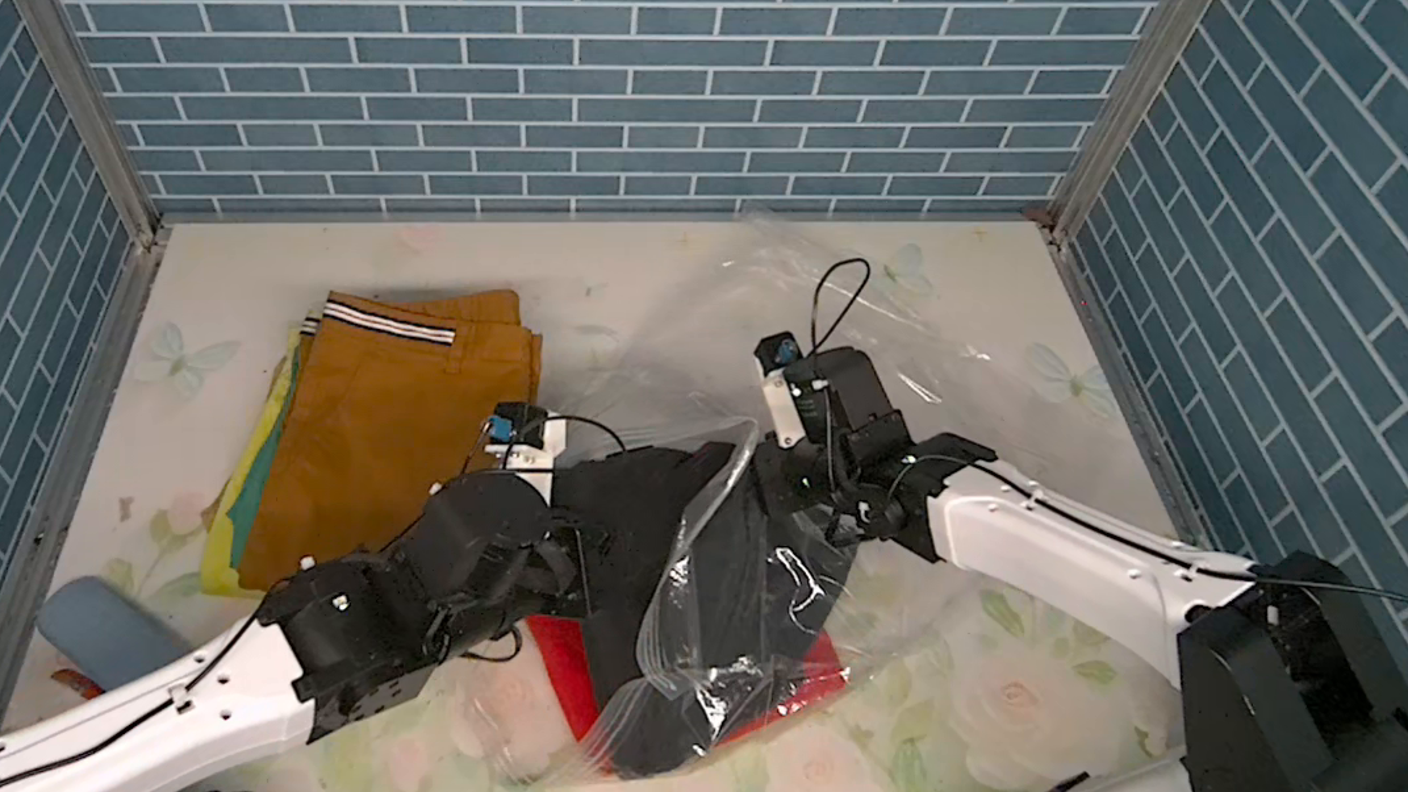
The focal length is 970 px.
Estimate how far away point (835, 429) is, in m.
0.70
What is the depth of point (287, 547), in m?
0.84
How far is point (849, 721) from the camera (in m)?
0.85
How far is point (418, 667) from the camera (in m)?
0.55
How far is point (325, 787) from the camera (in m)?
0.81
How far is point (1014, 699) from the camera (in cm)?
86.2
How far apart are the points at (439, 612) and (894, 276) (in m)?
0.81
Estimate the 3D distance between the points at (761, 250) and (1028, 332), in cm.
32.2
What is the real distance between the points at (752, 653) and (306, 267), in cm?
69.4
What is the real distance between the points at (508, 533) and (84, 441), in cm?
71.2
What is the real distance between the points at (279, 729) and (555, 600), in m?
0.21
